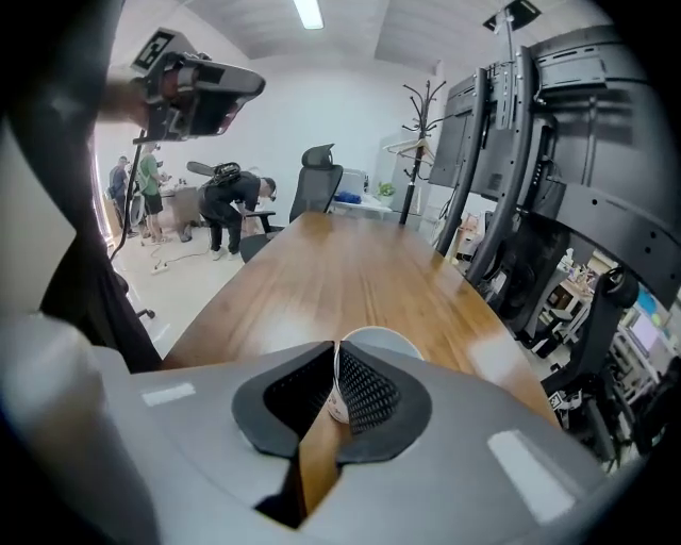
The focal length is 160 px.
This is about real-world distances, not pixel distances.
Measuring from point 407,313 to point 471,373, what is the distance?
0.14m

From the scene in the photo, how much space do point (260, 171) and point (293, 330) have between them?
268.2 cm

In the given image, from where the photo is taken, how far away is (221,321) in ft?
0.66

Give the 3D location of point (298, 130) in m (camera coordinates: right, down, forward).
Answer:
(-0.579, -1.922, 1.774)

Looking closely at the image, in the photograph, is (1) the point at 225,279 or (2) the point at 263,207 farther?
(2) the point at 263,207

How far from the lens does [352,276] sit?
0.35m

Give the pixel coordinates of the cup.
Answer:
[380, 343]

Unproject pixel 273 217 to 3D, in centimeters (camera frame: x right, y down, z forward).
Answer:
(-106.4, -83.0, 240.5)

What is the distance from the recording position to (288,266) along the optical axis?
35.3 cm

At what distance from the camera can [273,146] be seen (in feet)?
6.19

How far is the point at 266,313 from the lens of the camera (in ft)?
0.76

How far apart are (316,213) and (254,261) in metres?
0.57

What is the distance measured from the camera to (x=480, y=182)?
44.0 centimetres

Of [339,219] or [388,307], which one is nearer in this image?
[388,307]

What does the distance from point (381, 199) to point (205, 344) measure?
1.34 metres

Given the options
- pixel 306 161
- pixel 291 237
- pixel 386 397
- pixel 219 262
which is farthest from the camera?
pixel 219 262

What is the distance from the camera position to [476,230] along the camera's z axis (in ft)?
4.46

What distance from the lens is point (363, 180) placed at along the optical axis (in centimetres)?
119.9
